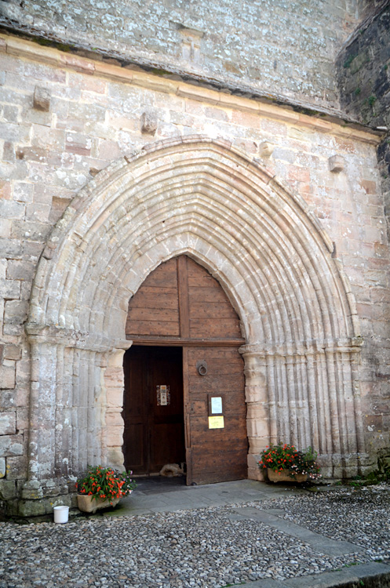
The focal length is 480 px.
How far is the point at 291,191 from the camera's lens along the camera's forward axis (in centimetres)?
607

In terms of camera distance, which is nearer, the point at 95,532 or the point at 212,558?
the point at 212,558

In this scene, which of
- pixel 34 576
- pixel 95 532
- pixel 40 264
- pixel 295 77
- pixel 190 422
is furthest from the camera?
pixel 295 77

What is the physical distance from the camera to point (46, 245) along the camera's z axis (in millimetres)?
4664

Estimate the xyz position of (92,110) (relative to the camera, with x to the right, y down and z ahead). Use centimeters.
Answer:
(-112, -200, 523)

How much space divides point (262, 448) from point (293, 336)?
4.91 ft

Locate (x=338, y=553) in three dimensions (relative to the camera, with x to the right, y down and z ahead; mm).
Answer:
(1009, 1828, 3359)

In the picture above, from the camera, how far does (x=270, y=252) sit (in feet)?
20.5

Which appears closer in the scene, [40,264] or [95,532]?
[95,532]

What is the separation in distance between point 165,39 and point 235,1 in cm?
153

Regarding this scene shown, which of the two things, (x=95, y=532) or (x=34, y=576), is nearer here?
(x=34, y=576)

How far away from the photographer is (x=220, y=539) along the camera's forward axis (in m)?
3.73

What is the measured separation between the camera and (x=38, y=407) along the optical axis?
434 centimetres

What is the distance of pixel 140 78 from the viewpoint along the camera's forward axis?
5.45m

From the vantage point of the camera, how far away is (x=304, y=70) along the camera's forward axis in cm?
728

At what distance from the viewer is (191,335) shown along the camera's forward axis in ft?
20.2

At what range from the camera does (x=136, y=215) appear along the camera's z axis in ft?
18.2

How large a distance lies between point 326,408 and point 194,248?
2.62m

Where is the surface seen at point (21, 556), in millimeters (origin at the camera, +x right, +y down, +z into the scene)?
(-1200, 1816, 3309)

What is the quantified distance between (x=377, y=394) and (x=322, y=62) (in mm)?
5132

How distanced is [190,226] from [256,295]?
1.30m

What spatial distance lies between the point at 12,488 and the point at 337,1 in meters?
8.38

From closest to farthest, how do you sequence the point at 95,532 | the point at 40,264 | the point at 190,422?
1. the point at 95,532
2. the point at 40,264
3. the point at 190,422
